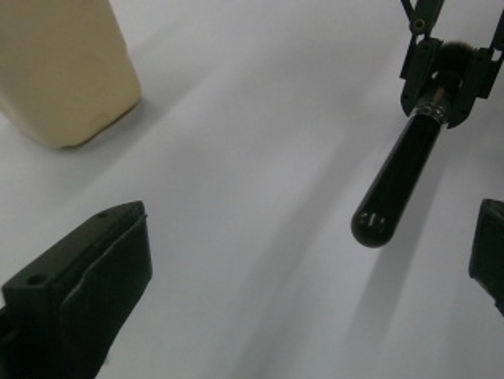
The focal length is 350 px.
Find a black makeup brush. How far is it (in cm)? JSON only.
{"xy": [380, 207], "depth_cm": 13.1}
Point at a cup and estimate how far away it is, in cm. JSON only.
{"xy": [40, 51], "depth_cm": 18.5}
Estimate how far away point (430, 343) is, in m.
0.17
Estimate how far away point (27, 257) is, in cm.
19.4
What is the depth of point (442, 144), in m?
0.24
